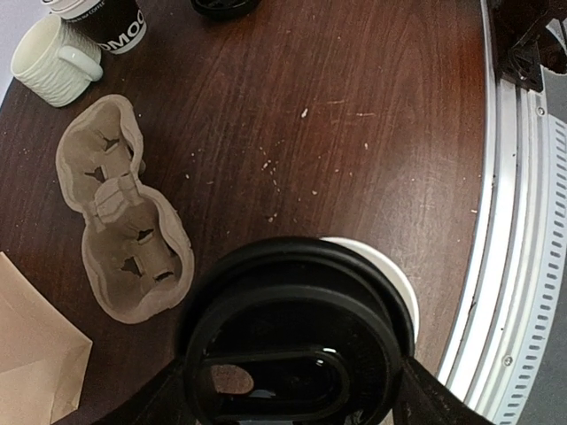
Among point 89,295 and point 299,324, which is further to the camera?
point 89,295

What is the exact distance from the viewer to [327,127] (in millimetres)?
263

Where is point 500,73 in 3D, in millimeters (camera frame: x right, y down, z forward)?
(237, -167, 252)

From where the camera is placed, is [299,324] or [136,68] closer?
[299,324]

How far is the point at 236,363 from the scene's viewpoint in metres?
0.083

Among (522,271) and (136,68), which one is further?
(136,68)

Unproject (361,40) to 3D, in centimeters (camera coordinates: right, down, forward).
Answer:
(7.4, -19.2, 27.1)

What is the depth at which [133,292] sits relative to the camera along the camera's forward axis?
243 millimetres

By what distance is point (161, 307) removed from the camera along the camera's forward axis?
0.211 meters

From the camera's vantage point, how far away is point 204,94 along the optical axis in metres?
0.276

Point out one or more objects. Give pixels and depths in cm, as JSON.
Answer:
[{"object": "black lid", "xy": [297, 355], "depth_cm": 8.2}]

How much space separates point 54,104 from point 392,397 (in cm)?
44.8

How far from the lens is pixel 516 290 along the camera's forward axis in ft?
0.756

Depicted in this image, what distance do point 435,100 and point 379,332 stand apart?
26.4 centimetres

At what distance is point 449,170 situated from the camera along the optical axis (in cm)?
25.0

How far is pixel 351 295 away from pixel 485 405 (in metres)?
0.283

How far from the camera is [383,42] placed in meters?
0.269
